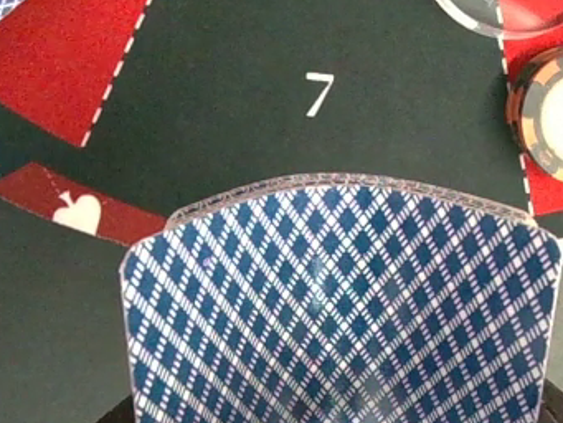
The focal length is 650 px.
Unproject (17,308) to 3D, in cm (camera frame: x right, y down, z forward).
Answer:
(-7.9, 2.9, 20.4)

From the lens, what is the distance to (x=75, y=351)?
8.07 inches

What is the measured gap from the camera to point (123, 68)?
19.5cm

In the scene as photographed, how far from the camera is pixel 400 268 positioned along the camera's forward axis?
80 millimetres

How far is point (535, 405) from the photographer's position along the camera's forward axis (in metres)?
0.076

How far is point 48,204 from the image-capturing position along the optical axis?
0.653ft

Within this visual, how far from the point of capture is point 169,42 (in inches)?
7.65

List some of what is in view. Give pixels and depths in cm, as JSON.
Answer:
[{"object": "round mat", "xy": [312, 30], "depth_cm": 19.4}, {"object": "playing card", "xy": [337, 362], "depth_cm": 8.3}]

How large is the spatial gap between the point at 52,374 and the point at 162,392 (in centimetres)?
14.1

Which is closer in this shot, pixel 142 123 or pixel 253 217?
pixel 253 217

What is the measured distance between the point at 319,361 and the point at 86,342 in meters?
0.139

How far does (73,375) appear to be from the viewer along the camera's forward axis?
0.675 ft

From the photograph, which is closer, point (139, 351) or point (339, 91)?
point (139, 351)

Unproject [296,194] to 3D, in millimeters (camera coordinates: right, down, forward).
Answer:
(2, -2, 78)

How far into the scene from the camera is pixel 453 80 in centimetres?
19.4

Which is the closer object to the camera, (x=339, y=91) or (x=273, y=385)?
(x=273, y=385)

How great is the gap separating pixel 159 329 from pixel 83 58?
0.139m

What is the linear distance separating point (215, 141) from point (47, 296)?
2.72 inches
